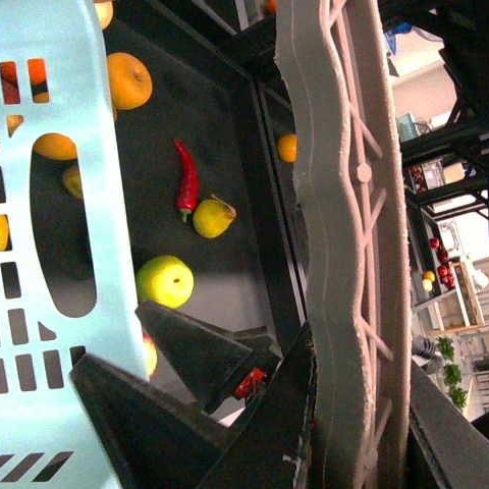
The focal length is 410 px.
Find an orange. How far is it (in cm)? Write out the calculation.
Position in the image: (129, 78)
Endpoints: (126, 53), (134, 107)
Apparent size = √((134 - 126)² + (107 - 53)²) = 55 px
True size ≈ 7.7 cm
Depth = focal length · true size / apparent size = 410 · 7.7 / 55 = 57.4 cm
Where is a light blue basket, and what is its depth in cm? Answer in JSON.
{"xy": [48, 447], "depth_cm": 21.4}
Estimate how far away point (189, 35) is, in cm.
78.8
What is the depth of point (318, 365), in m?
0.07
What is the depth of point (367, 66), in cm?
7.2
